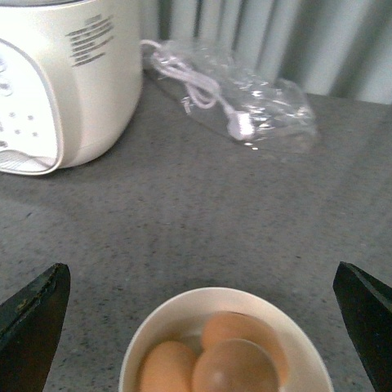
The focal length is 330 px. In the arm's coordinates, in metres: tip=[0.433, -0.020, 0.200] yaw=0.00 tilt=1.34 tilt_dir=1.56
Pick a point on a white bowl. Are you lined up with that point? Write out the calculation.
White bowl: pixel (153, 326)
Spot straight below the gripper: (176, 387)
Error right in the image ~ -0.014 m
Error up in the image ~ 0.033 m
Image right, in the arm's axes = (cos(yaw), sin(yaw)) = (cos(0.00), sin(0.00)) = (1.000, 0.000)
Image up, in the arm's axes = (-sin(yaw), cos(yaw)) = (0.000, 1.000)
Move = error right * image right + error up * image up = -0.014 * (1.000, 0.000) + 0.033 * (0.000, 1.000) = (-0.014, 0.033) m
Goal = tip + move = (0.433, -0.020) + (-0.014, 0.033) = (0.419, 0.013) m
Distance to move = sqrt((-0.014)**2 + 0.033**2) = 0.036 m
Lined up (within 0.02 m)? 0.036 >= 0.02, so no
